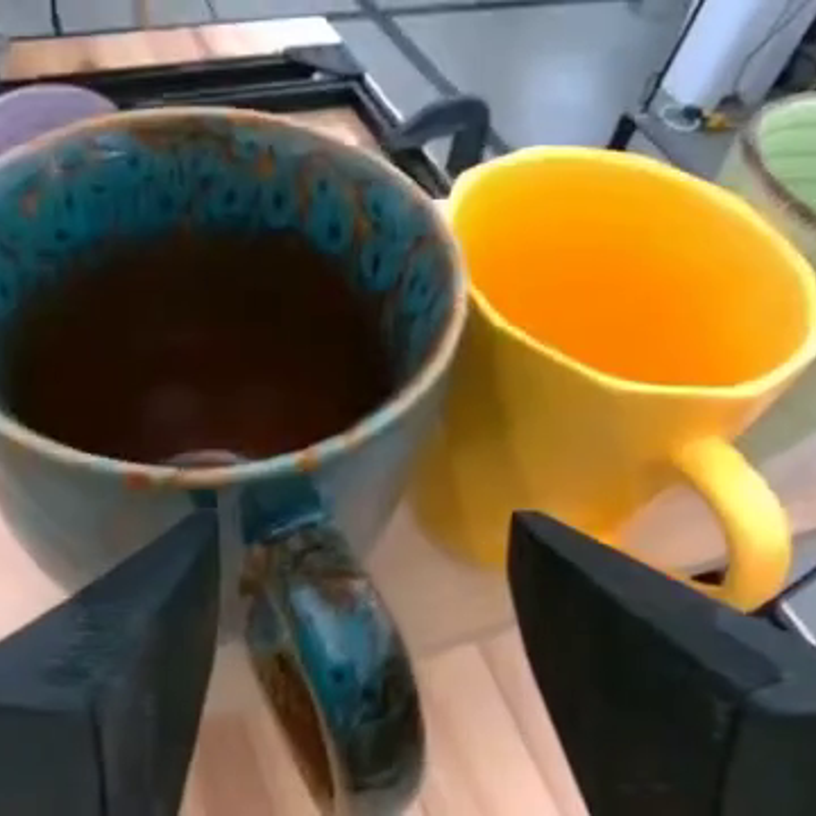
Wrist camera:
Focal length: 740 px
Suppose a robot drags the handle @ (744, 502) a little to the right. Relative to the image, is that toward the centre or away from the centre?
away from the centre
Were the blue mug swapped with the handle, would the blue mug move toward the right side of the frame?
yes
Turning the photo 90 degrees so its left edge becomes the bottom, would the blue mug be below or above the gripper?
below
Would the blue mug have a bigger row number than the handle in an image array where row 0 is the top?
no
